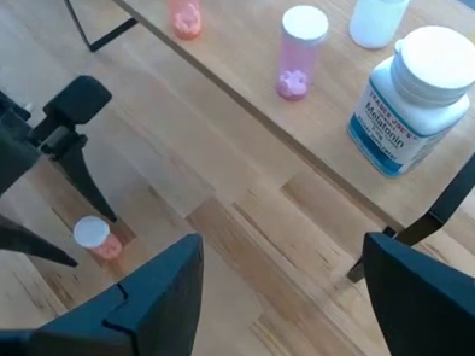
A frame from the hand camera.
Give the coordinates of the pink bottle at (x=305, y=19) relative to where the fingertips meet when the gripper is closed, in cm, camera axes x right, y down, z forward. Answer: (2.0, -11.1, 11.4)
